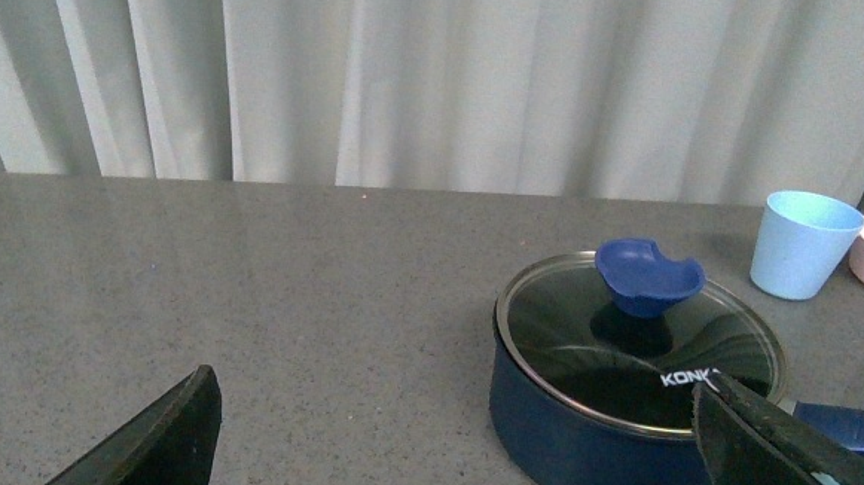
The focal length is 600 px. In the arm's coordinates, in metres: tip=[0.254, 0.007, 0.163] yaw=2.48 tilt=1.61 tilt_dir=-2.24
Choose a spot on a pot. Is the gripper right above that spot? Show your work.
Pot: pixel (592, 444)
Where the gripper would land: below the picture
Gap right in the picture ~ 0.102 m
Gap up in the picture ~ 0.157 m
Picture right, in the arm's axes = (cos(yaw), sin(yaw)) = (cos(2.48), sin(2.48)) = (-0.789, 0.614)
Picture up, in the arm's axes = (-sin(yaw), cos(yaw)) = (-0.614, -0.789)
Move = gap right * picture right + gap up * picture up = 0.102 * (-0.789, 0.614) + 0.157 * (-0.614, -0.789) = (-0.177, -0.061) m
Target = tip + move = (0.254, 0.007) + (-0.177, -0.061) = (0.077, -0.054) m
Distance to move = sqrt((-0.177)**2 + (-0.061)**2) = 0.187 m
Lined up (within 0.02 m)? 0.187 >= 0.02, so no
